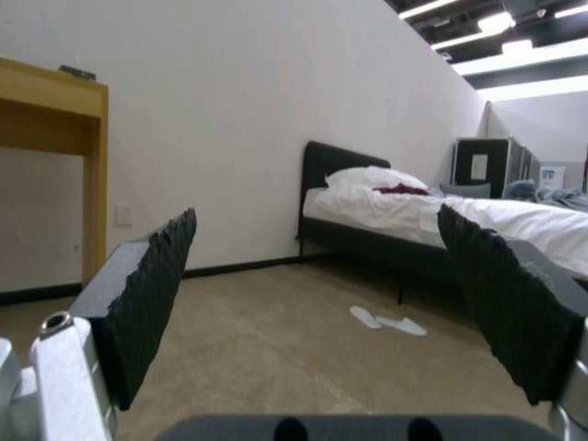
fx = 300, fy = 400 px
the bed at pixel [429, 214] camera depth:
1.81 m
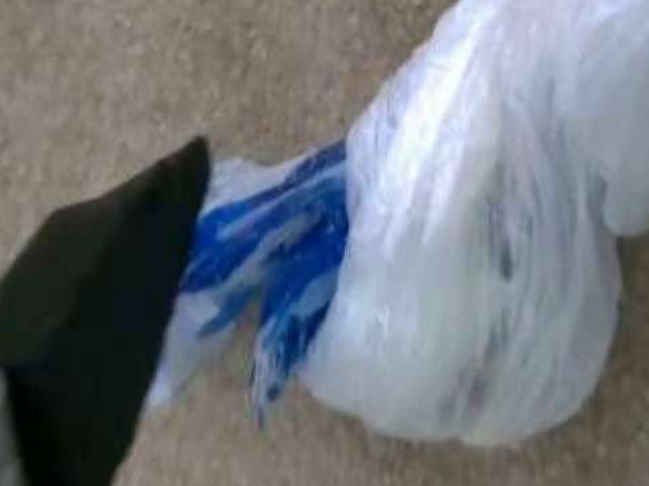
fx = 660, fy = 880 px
the point at [298, 182] camera depth:
0.14 m
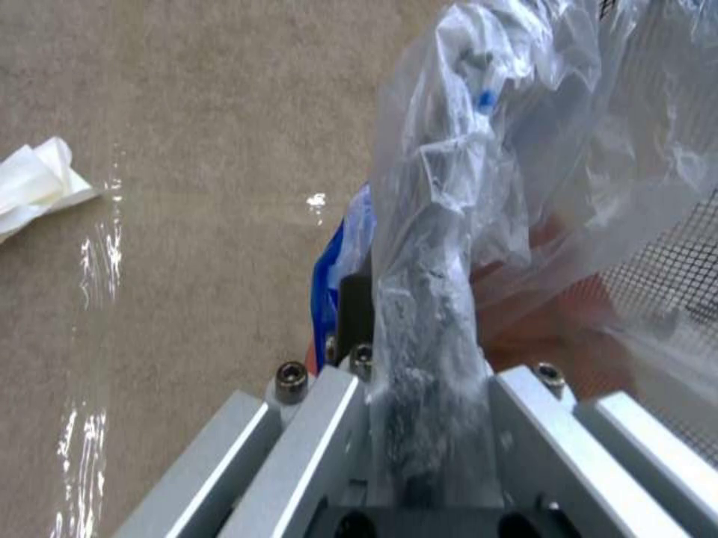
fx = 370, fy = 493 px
the point at [35, 291] camera depth:
0.40 m
